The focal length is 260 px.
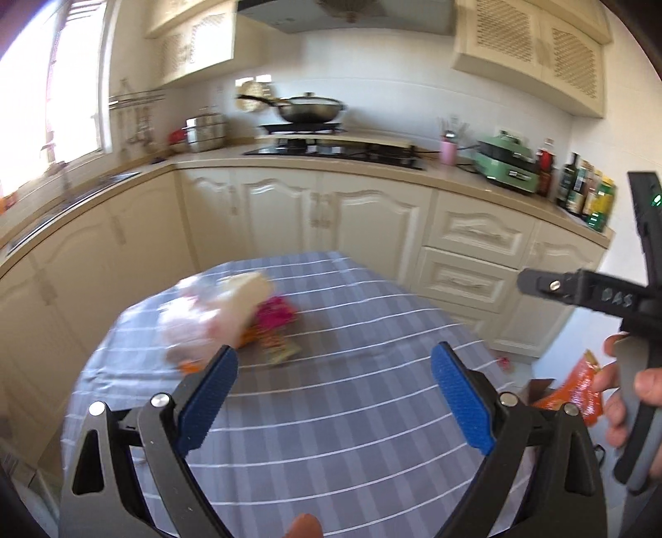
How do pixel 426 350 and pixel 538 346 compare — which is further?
pixel 538 346

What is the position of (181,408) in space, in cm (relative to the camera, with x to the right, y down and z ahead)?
(-5.0, 4.3, 6.5)

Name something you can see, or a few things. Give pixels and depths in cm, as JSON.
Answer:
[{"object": "trash", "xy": [232, 321], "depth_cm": 26.1}, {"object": "cream cabinets", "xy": [372, 223], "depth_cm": 91.3}, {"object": "green appliance", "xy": [506, 166], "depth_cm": 71.7}, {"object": "grey checked cloth", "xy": [352, 414], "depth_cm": 22.3}, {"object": "wok", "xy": [308, 107], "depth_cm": 93.3}]

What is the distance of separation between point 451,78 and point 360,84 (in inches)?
19.25

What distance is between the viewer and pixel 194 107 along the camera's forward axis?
4.566 ft

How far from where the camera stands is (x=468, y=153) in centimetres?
107.8

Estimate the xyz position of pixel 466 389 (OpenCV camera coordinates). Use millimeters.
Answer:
(49, 42, 79)

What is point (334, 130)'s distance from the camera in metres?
1.11

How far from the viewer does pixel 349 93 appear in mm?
1111

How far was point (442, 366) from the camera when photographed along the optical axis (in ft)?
0.33

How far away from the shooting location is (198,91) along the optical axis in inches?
51.66

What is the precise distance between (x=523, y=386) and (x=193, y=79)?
8.753ft

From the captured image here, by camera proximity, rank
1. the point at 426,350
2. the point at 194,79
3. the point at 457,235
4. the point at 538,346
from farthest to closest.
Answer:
the point at 194,79
the point at 538,346
the point at 457,235
the point at 426,350

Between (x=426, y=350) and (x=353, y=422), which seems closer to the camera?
(x=353, y=422)

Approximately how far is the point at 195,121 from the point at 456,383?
67.25 inches

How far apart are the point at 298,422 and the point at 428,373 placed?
5.96 inches

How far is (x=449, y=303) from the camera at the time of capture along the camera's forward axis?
38.83 inches

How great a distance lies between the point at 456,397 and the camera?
0.08 metres
